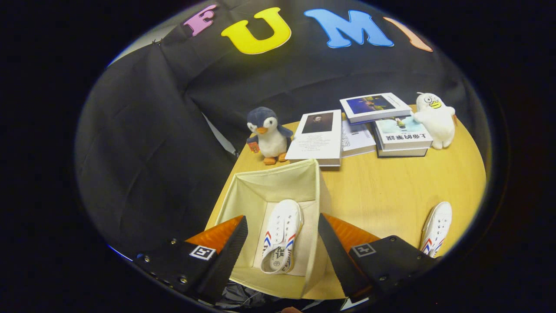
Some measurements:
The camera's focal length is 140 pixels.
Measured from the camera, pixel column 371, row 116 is 364 millimeters away.
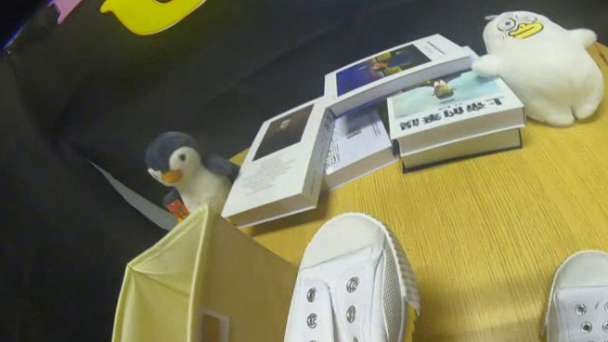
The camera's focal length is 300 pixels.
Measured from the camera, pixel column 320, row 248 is 180 millimeters away.
